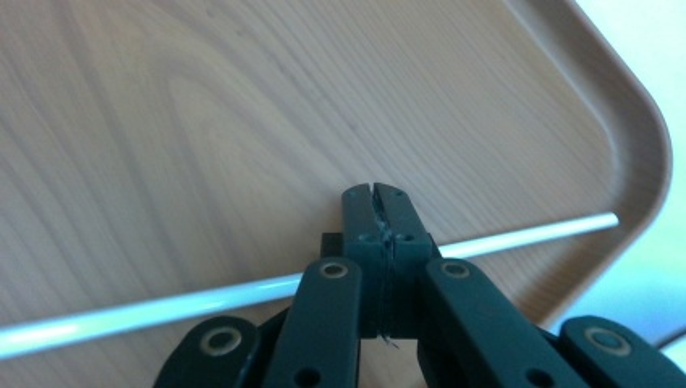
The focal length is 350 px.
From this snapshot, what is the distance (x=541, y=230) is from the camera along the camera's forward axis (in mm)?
119

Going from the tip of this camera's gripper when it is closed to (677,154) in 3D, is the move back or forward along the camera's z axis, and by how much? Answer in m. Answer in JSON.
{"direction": "forward", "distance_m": 0.021}

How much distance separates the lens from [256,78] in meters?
0.114

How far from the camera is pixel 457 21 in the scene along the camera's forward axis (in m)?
0.124

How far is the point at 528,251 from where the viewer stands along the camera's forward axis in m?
0.118

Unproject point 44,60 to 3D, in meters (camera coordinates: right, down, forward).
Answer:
(-0.091, -0.041, 0.107)

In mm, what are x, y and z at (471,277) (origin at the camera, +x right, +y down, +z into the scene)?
(25, 16, 67)

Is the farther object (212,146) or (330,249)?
(212,146)

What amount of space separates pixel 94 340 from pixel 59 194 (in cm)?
4.4

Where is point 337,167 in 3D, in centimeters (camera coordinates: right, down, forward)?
(-0.2, -0.8, 11.4)

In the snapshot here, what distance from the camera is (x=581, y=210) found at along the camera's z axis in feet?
0.401

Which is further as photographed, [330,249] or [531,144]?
[531,144]

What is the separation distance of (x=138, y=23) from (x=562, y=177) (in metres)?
0.151

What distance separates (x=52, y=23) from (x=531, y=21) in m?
0.160

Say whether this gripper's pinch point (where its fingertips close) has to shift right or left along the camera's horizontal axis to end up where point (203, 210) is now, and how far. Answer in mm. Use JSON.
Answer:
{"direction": "left", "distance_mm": 51}

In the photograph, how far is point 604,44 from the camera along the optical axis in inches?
4.73

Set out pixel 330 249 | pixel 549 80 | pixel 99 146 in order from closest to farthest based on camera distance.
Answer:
pixel 330 249 → pixel 99 146 → pixel 549 80

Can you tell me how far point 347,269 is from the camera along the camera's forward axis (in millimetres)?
70

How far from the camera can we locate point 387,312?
3.04 inches

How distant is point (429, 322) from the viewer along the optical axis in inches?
2.77

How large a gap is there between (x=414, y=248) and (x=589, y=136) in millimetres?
96

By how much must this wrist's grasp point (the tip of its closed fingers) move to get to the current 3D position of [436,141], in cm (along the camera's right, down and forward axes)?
(2.3, -2.4, 0.6)

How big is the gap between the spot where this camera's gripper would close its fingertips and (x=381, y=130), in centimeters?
2.8

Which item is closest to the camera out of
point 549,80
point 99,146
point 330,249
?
point 330,249

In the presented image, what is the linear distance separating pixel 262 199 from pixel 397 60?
0.213 ft

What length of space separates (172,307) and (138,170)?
0.043 metres
